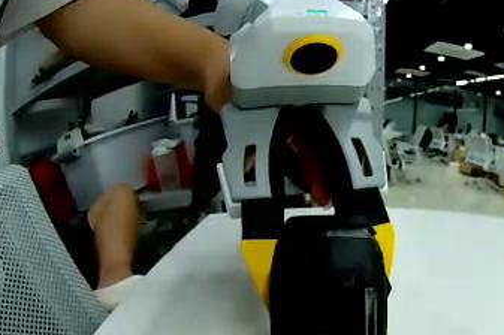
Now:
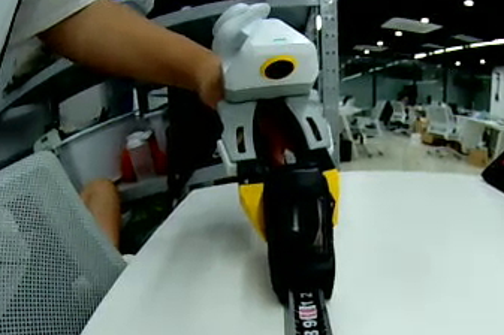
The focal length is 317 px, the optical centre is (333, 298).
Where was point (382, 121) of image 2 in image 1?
[421, 148]
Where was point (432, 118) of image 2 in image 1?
[471, 148]
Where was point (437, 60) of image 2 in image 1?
[478, 88]
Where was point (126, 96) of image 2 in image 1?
[162, 99]
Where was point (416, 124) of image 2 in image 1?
[455, 153]
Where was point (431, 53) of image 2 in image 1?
[473, 80]
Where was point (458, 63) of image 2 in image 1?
[498, 92]
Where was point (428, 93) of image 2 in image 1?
[468, 121]
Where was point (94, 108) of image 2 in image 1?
[125, 109]
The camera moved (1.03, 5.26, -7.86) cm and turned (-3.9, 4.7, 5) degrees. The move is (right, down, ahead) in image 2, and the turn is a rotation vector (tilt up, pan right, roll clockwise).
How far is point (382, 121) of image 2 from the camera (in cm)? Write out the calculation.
In image 1: (421, 148)
Lens distortion: too large to triangulate
Estimated depth ≈ 456.6 cm
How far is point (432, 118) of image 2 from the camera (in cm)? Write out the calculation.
In image 1: (471, 148)
Lens distortion: too large to triangulate
Estimated depth ≈ 411.8 cm
